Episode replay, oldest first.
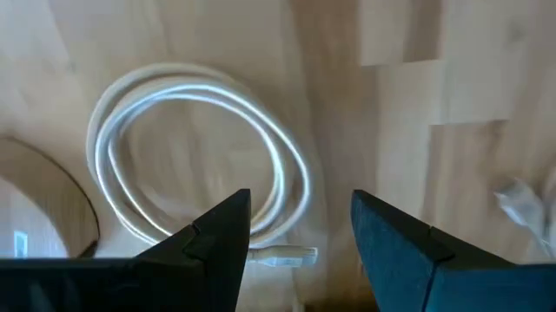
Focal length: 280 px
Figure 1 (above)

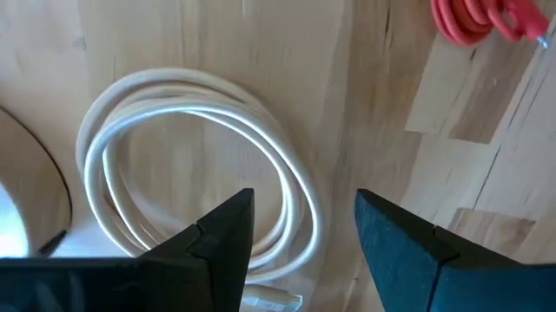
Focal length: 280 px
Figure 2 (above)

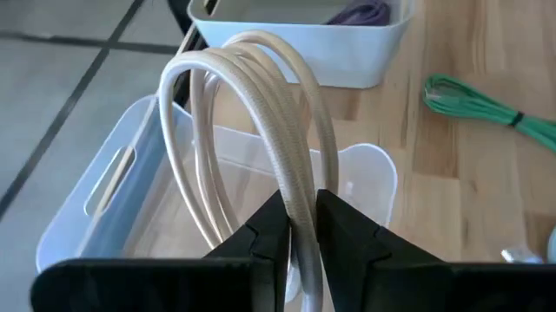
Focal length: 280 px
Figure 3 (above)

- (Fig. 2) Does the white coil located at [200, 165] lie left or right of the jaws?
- Left.
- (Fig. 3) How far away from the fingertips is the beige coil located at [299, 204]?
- 2.6cm.
